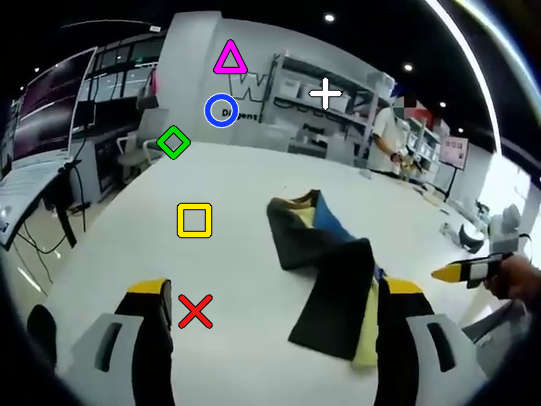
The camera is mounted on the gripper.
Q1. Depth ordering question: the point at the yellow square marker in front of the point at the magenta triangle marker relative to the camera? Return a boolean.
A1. True

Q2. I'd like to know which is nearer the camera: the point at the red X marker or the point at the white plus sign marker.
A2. The point at the red X marker.

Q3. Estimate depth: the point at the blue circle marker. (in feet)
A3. Approx. 7.5 ft.

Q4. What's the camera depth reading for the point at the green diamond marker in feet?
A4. Approx. 7.3 ft.

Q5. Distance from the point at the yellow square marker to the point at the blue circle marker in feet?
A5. Approx. 8.1 ft.

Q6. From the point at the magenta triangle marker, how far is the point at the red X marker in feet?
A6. Approx. 9.5 ft.

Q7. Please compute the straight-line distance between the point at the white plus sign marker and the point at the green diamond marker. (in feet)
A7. Approx. 7.4 ft.

